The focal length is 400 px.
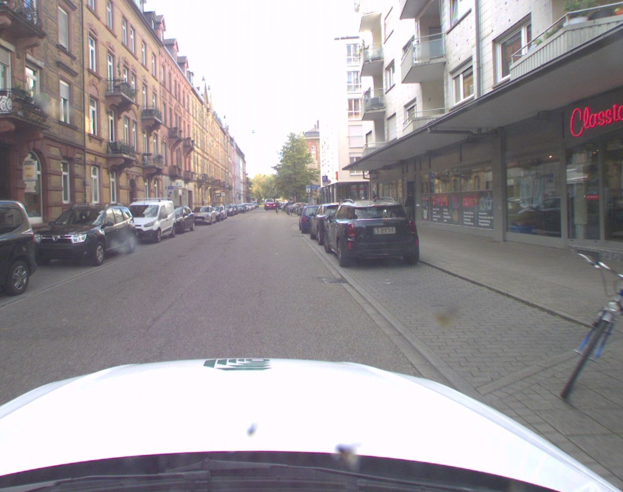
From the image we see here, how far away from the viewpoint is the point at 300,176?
6556 centimetres

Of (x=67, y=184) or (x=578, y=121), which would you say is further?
(x=67, y=184)

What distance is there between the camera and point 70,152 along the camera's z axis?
17111mm

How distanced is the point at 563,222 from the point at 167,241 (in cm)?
1298

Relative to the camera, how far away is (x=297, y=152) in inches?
2488

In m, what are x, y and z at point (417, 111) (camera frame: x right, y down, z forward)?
(4.57, -6.05, 18.97)

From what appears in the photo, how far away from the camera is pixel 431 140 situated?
51.8ft

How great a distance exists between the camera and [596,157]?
1321 cm

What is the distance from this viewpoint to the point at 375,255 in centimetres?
971

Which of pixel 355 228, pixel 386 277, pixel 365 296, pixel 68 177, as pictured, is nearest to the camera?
pixel 365 296

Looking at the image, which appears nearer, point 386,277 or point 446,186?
point 386,277

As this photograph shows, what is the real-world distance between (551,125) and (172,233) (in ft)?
48.3

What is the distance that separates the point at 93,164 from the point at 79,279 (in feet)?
47.6

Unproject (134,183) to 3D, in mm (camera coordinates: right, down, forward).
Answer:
(-12380, -4301, 26231)

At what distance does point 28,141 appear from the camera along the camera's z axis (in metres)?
13.1

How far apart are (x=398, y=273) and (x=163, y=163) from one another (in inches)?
1151

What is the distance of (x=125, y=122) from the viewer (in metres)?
24.0

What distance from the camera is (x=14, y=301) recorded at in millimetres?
6288

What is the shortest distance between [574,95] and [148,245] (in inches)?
523

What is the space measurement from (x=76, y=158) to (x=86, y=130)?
185 centimetres

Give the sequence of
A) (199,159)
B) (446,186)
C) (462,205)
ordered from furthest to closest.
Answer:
(199,159) > (446,186) > (462,205)

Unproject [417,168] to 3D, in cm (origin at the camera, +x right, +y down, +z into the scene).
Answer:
(481, -370, 2033)

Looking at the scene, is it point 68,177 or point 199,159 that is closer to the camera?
point 68,177
